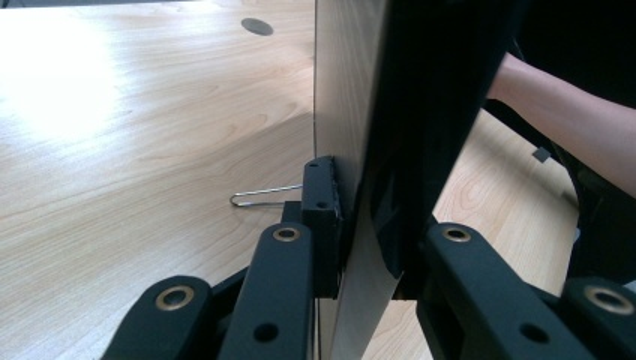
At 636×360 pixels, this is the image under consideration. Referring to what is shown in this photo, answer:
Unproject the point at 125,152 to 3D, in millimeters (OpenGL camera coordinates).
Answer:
(-161, 23, -270)

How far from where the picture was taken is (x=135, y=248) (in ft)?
0.734

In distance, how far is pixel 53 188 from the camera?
231mm

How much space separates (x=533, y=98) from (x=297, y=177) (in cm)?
30.0

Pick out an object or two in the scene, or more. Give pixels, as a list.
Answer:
- thin board (353,113)

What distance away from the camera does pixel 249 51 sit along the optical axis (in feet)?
1.427

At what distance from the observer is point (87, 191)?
0.238 meters

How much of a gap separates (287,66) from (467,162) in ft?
0.903

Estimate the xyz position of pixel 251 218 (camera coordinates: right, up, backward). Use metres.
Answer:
(-0.055, -0.031, -0.270)

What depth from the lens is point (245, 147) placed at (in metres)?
0.319

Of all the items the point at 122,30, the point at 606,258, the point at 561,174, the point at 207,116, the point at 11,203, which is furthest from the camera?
the point at 561,174

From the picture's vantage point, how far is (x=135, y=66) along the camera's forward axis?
34.3 centimetres

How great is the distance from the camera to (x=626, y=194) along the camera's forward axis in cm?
36.0

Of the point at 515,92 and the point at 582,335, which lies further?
the point at 515,92

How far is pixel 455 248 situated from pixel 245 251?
0.202 metres

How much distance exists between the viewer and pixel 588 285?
0.198ft

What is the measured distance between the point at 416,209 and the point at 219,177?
244mm

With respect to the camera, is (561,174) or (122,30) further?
(561,174)
